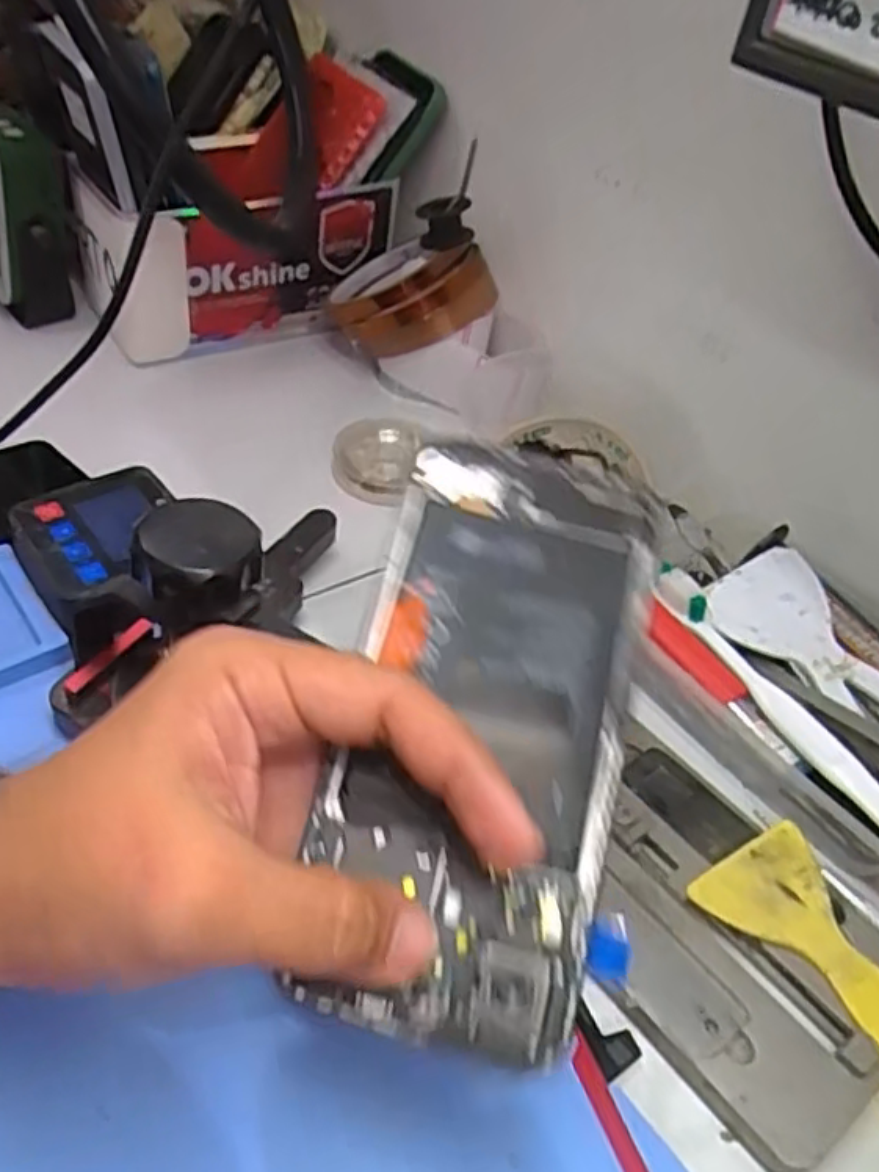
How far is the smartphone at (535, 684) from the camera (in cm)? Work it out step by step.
Edges: (528, 451), (417, 1044)
Real span across the line of sight ≈ 16.0 cm
Span in the image = √((528 − 417)² + (1044 − 451)²) = 603 px
Focal length ≈ 880 px
Depth = focal length × real span ÷ span in the image = 880 × 16.0 ÷ 603 = 23.3 cm
